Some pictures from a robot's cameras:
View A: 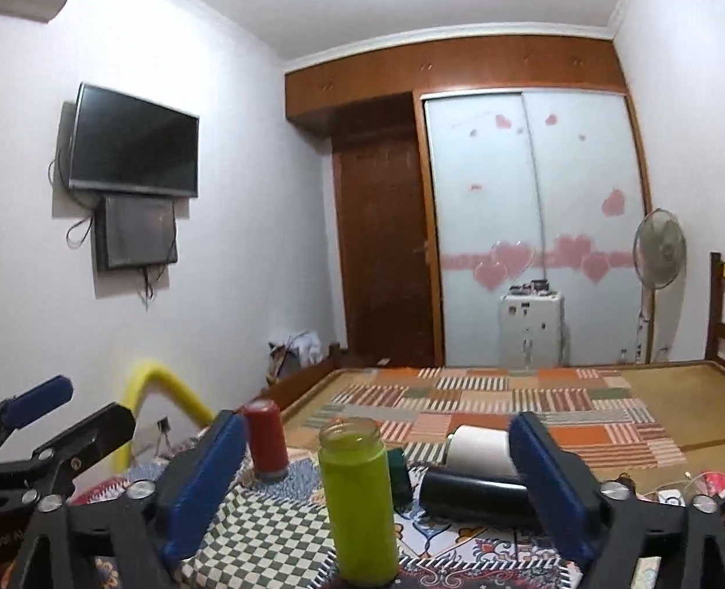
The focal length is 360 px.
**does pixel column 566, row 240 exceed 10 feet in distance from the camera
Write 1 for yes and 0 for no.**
0

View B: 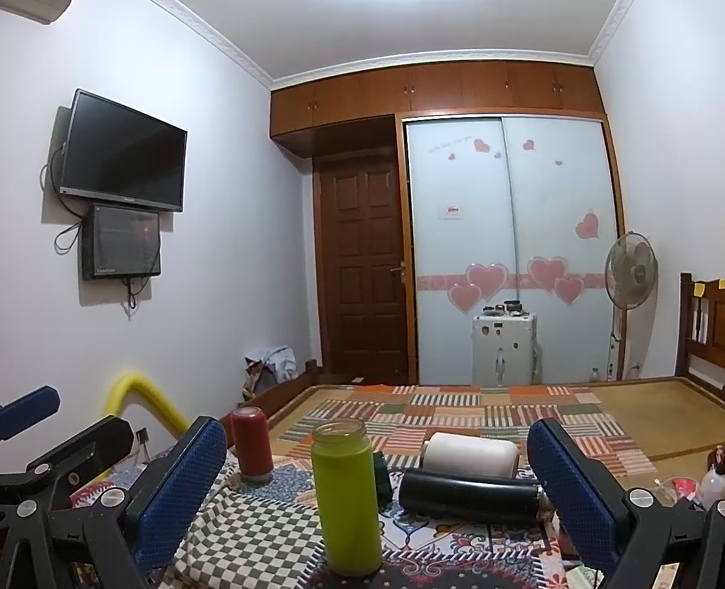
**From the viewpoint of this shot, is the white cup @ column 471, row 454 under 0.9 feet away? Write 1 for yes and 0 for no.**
0

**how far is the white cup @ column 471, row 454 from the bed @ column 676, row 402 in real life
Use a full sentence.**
The distance separating the bed @ column 676, row 402 and the white cup @ column 471, row 454 is roughly 4.1 feet.

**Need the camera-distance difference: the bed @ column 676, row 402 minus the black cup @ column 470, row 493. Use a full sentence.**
The depth gap between the black cup @ column 470, row 493 and the farther bed @ column 676, row 402 is 1.9 feet.

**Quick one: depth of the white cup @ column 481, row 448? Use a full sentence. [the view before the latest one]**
Measured from the camera, the white cup @ column 481, row 448 is 1.4 feet away.

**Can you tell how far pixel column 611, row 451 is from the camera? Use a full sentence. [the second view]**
The picture puts pixel column 611, row 451 at a depth of 2.5 feet.

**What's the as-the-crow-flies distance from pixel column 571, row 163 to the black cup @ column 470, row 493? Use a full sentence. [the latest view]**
The actual distance between pixel column 571, row 163 and the black cup @ column 470, row 493 is close to 7.9 feet.

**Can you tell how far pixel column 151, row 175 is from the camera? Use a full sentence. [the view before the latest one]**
The camera is separated from pixel column 151, row 175 by 4.2 feet.

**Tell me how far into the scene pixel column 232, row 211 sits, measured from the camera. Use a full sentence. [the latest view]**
Pixel column 232, row 211 appears at a camera distance of 7.1 feet.

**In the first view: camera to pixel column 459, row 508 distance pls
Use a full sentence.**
Pixel column 459, row 508 appears at a camera distance of 1.2 feet.

